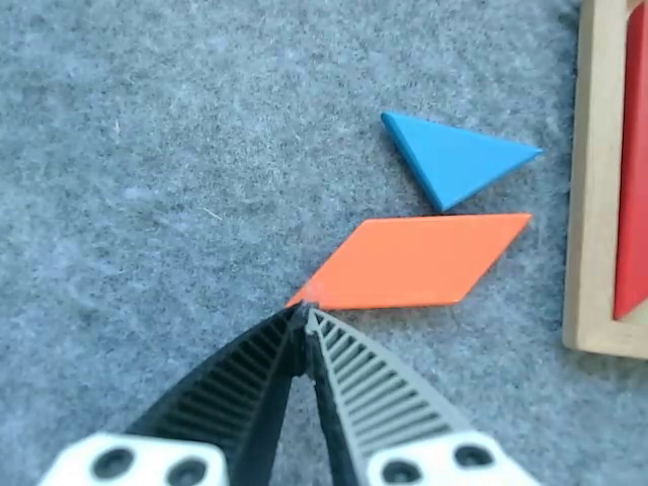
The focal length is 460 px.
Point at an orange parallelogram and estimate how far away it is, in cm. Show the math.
Pixel: (410, 261)
Edges: (407, 216), (410, 307)
Apparent size = sqrt((410 - 407)^2 + (307 - 216)^2) = 91 px
True size: about 2.5 cm
Depth = focal length * true size / apparent size = 460 * 2.5 / 91 = 12.6 cm
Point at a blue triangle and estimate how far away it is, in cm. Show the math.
Pixel: (456, 157)
Edges: (441, 212), (462, 128)
Apparent size = sqrt((462 - 441)^2 + (212 - 128)^2) = 87 px
True size: about 2.4 cm
Depth = focal length * true size / apparent size = 460 * 2.4 / 87 = 12.7 cm
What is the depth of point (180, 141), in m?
0.140
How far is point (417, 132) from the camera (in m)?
0.131
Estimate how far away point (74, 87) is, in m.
0.142
